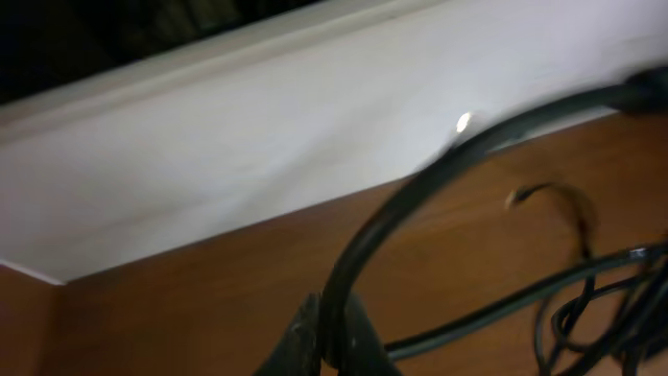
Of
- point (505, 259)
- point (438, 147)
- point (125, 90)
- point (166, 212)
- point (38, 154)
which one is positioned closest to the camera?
point (125, 90)

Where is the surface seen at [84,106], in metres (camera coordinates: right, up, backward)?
(-0.343, 0.113, -0.459)

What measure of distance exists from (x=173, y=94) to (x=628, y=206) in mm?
795

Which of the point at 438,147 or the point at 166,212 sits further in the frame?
the point at 438,147

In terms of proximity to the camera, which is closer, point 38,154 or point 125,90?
point 125,90

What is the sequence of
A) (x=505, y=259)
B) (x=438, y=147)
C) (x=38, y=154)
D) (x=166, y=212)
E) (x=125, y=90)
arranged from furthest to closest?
(x=438, y=147), (x=166, y=212), (x=505, y=259), (x=38, y=154), (x=125, y=90)

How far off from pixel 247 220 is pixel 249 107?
299 millimetres

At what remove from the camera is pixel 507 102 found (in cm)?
64.8

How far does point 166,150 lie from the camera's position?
0.54 metres

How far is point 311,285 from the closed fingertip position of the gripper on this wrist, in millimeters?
569

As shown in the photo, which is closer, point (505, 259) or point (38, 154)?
point (38, 154)

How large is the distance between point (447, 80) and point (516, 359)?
1.490 ft

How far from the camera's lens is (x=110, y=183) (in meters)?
0.56

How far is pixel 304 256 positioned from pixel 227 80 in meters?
0.37

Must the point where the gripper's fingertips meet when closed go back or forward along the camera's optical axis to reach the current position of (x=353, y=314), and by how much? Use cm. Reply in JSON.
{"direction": "back", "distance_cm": 1.8}

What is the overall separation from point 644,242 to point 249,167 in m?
0.70

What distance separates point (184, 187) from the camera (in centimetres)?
61.3

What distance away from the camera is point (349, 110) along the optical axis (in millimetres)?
568

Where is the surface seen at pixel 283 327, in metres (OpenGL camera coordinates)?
(-0.092, -0.249, -0.607)

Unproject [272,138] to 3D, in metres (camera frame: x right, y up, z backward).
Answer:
(-0.104, 0.085, -0.575)

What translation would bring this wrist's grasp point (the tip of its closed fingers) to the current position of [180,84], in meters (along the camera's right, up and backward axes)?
(-0.212, 0.178, -0.370)

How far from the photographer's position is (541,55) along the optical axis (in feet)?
1.90

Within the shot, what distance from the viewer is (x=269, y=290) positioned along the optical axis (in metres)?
0.65

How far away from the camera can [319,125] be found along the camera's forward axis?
0.58 metres

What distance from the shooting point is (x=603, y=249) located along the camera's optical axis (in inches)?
22.84

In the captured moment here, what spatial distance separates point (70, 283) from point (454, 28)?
0.93 metres

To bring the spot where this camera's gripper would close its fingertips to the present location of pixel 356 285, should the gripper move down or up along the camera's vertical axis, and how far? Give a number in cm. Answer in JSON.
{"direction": "down", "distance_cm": 14.5}
